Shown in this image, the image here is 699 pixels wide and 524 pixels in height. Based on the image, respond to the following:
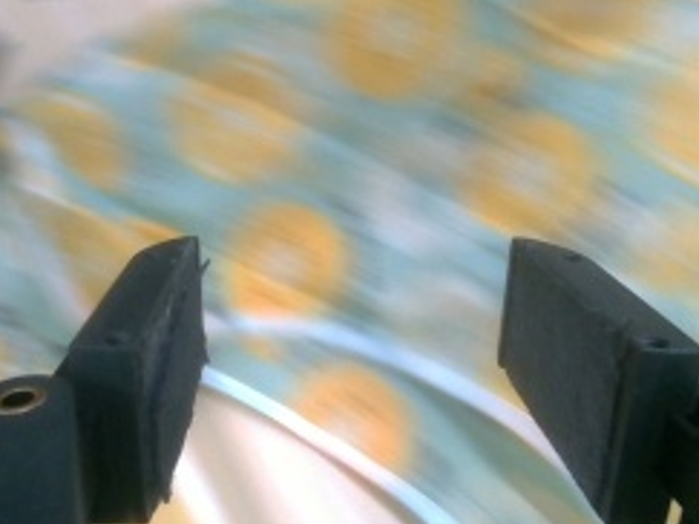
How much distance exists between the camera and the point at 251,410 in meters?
0.223

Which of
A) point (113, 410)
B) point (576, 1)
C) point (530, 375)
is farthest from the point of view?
point (576, 1)

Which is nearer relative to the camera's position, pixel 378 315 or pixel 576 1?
pixel 378 315

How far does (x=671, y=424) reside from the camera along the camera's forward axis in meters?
0.074

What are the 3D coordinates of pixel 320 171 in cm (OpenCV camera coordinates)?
(-1.4, -4.1, 28.3)

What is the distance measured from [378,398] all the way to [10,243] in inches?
6.56

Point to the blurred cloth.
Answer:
[493,82]

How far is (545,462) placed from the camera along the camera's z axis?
0.219 meters

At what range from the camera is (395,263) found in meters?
0.254

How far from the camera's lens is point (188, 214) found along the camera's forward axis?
26.9 centimetres

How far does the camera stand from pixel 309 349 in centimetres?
23.8

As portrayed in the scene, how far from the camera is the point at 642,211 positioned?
26.1 cm

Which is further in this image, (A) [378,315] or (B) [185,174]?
(B) [185,174]

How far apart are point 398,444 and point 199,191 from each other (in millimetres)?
139

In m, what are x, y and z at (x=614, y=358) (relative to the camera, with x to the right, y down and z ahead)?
(0.031, 0.011, 0.077)

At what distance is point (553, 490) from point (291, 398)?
0.303 ft

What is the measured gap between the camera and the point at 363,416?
8.85 inches
